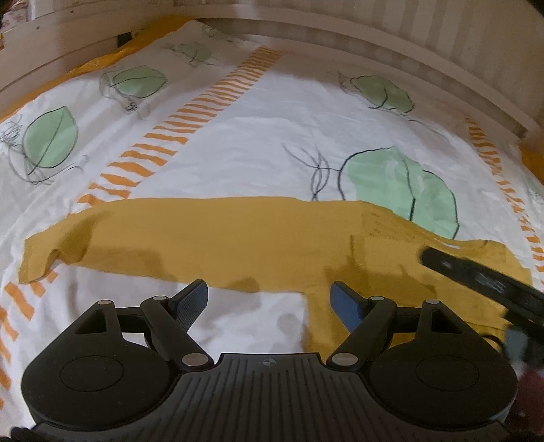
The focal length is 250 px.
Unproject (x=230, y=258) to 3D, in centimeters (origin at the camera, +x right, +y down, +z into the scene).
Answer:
(-4.0, 3.1, 25.9)

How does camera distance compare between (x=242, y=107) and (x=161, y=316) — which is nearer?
(x=161, y=316)

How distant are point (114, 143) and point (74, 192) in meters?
0.13

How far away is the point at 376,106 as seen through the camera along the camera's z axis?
0.61m

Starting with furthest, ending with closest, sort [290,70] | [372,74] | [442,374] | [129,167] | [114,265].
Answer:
[372,74] → [290,70] → [129,167] → [114,265] → [442,374]

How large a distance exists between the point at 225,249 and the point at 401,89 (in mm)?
870

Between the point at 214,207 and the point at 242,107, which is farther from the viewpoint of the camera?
the point at 242,107

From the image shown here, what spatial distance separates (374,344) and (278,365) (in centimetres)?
3.1

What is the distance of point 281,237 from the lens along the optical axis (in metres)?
0.28

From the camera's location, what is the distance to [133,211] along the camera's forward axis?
0.914ft

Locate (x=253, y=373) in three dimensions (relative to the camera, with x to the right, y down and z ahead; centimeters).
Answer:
(-0.4, 3.7, 5.7)

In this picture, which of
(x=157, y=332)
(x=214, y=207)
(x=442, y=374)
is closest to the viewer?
(x=442, y=374)

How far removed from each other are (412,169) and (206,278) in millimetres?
419

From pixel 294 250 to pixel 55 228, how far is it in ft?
1.00

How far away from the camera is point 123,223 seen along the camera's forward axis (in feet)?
0.87

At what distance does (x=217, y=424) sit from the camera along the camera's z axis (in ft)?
0.13

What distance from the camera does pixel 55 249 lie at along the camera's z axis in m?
0.20

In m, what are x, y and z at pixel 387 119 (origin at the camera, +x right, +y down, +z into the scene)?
(0.306, -0.281, 0.564)

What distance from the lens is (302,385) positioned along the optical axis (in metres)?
0.05

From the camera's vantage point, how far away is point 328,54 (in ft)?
2.61

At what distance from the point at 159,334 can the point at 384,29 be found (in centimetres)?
112.3

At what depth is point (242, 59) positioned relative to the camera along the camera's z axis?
68.5cm

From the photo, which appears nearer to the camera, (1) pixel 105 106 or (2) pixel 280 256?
(2) pixel 280 256
